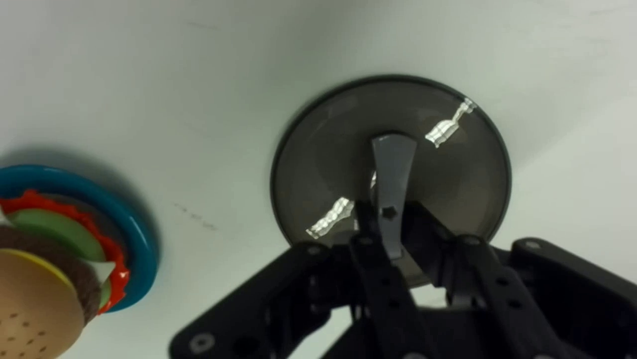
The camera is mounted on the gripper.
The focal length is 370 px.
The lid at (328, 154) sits 0.17 m from the camera.
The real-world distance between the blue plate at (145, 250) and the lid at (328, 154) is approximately 0.11 m.
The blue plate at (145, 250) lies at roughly 0.19 m from the camera.
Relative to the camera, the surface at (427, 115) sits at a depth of 0.16 m.
